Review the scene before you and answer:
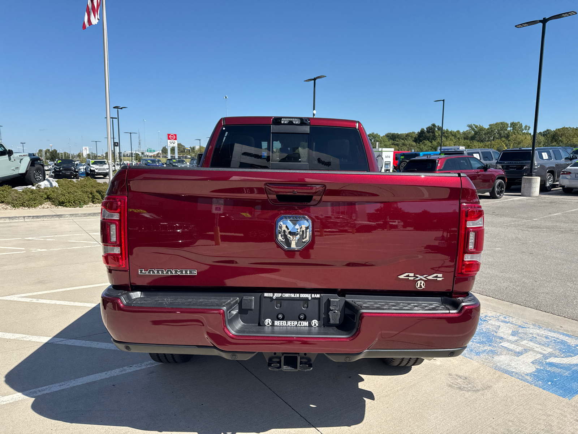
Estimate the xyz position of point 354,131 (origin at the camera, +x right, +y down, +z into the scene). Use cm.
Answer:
(65, -85, 409)

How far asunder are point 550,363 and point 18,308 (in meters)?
5.89

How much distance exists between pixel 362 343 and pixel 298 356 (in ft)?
1.30

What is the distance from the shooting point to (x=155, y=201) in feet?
7.98

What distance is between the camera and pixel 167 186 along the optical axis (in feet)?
7.93

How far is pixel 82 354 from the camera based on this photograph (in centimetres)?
390

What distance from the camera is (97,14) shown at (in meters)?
17.4

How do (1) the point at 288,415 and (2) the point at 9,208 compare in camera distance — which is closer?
(1) the point at 288,415

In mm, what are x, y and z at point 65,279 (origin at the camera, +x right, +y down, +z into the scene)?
(-3407, 956, 6305)

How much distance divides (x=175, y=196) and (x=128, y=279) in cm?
60

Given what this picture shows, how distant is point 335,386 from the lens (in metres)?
3.38

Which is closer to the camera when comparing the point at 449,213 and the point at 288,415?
the point at 449,213

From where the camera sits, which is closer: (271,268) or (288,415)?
(271,268)

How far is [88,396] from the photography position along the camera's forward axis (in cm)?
319

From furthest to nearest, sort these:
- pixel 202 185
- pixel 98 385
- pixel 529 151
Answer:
1. pixel 529 151
2. pixel 98 385
3. pixel 202 185

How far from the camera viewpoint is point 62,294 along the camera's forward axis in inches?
221

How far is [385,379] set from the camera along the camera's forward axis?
3.52 m

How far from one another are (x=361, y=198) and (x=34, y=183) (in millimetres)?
21234

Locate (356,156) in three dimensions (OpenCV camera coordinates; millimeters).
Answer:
(652, -586, 3980)

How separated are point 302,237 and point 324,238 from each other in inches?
5.1

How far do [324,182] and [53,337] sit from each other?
356 centimetres

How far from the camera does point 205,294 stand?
2.54 metres

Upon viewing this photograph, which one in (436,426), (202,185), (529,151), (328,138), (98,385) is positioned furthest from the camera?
(529,151)
